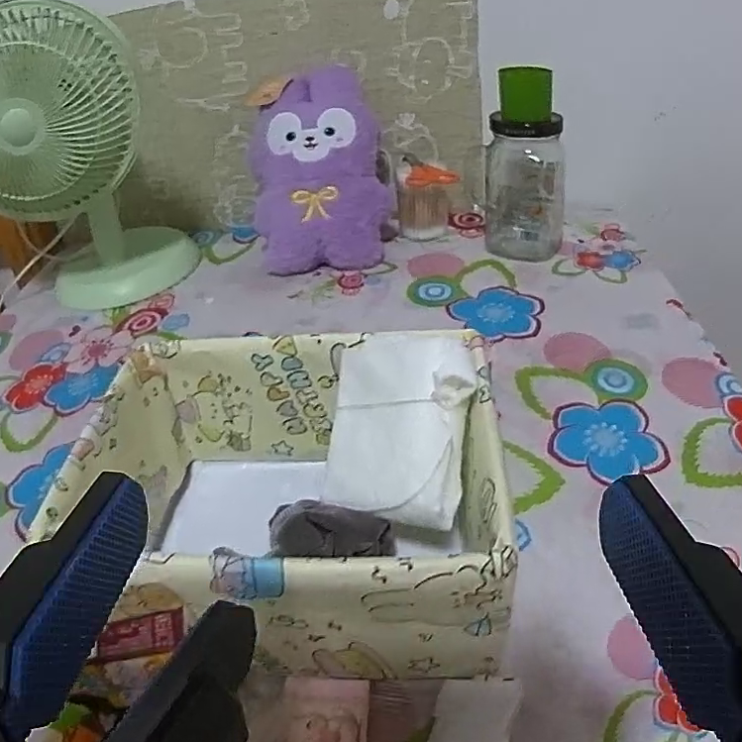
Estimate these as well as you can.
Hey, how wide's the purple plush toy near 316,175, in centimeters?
12.9 cm
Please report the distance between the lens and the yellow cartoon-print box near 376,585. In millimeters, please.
203 mm
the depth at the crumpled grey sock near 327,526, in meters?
0.272 m
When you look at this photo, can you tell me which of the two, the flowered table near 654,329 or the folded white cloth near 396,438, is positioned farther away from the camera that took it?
The flowered table
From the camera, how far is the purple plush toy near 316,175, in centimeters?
59.7 cm
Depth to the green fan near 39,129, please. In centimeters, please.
46.0 cm
